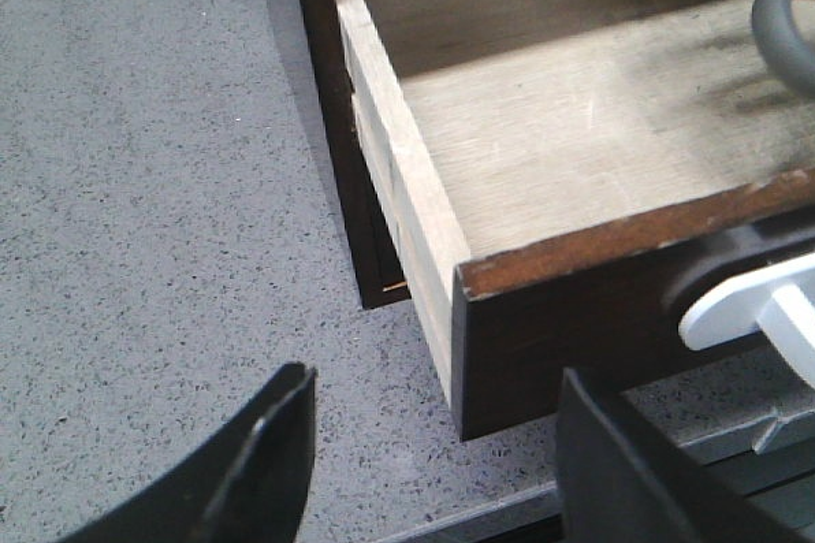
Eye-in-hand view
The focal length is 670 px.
Find the offset of the drawer at pixel (410,181) from the fingertip point, expressed in the gripper frame. Give it in centimetres.
=> Left 0.6 cm, then up 1.9 cm, then forward 7.4 cm.
Quick one: is the white curved handle at pixel (793,318) leftward of the tool tip?
Options: No | Yes
=> No
would 8.2 cm of forward travel leave the gripper short of the white curved handle at pixel (793,318)
Options: Yes | No
=> No
